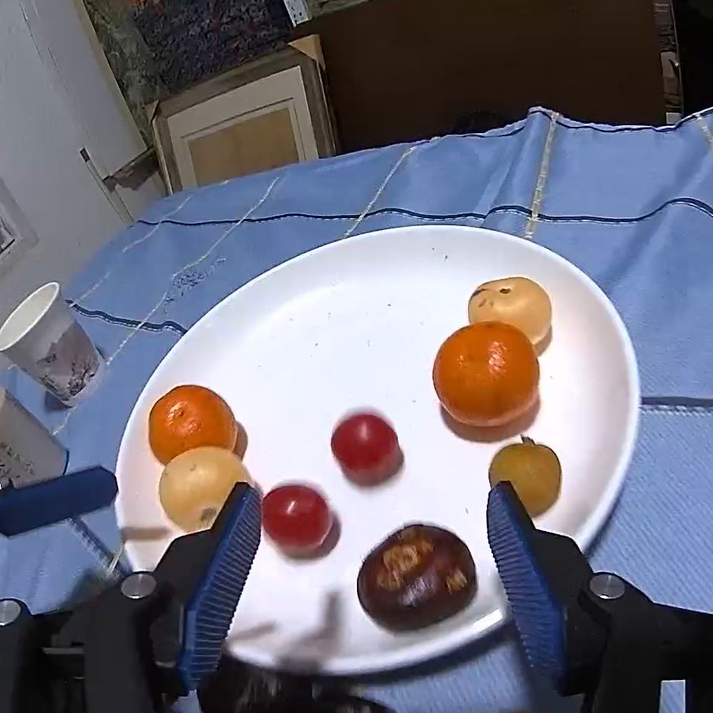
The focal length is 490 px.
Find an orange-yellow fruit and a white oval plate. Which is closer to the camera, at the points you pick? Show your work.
Orange-yellow fruit: at (488, 363), depth ~ 19.0 cm
White oval plate: at (343, 328), depth ~ 29.2 cm
Comparison: 19.0 < 29.2
Closer: orange-yellow fruit
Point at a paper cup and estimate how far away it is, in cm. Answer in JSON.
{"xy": [42, 339], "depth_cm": 29.8}
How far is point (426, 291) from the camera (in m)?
0.291
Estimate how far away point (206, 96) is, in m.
1.214
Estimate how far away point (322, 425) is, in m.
0.246
